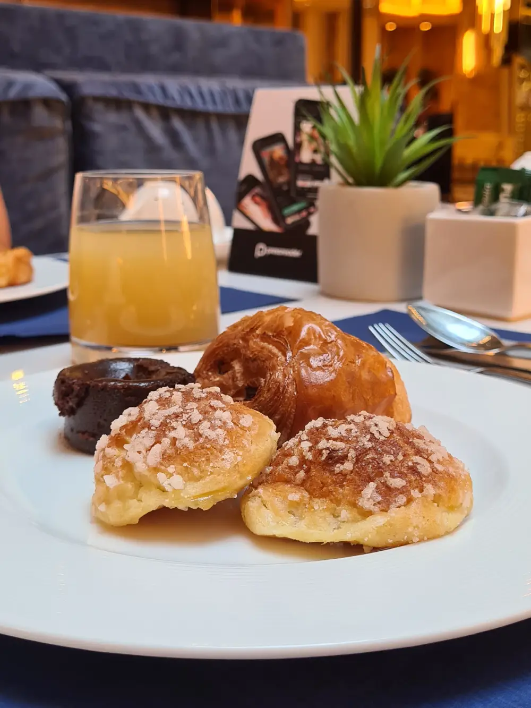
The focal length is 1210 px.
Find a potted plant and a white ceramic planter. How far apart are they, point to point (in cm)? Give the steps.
Potted plant: pixel (376, 191), depth ≈ 72.5 cm
White ceramic planter: pixel (374, 240), depth ≈ 73.1 cm
Gap in the image plane ≈ 2.9 cm
Depth gap = 73.1 - 72.5 = 0.6 cm
Total distance = √(gap in the image plane² + depth gap²) = √(2.9² + 0.6²) = 3.0 cm
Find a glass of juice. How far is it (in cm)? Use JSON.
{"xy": [141, 264], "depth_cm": 59.3}
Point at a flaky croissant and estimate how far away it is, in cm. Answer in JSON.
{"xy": [301, 370], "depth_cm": 49.5}
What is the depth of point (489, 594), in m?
0.381
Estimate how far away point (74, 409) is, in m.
0.500
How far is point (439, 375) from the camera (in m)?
0.549
